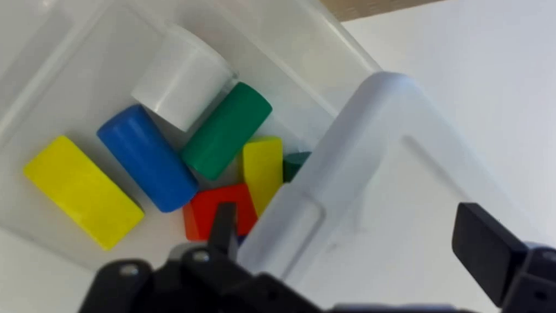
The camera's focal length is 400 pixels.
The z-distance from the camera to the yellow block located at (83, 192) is 0.221m.
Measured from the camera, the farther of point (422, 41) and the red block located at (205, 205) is point (422, 41).
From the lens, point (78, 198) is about 0.220m away.
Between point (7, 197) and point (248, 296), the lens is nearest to point (248, 296).
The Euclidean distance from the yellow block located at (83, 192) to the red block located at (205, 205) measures 0.068m.
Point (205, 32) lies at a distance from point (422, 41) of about 0.186m.
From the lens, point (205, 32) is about 0.256m away.
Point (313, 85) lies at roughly 0.296m from the camera.
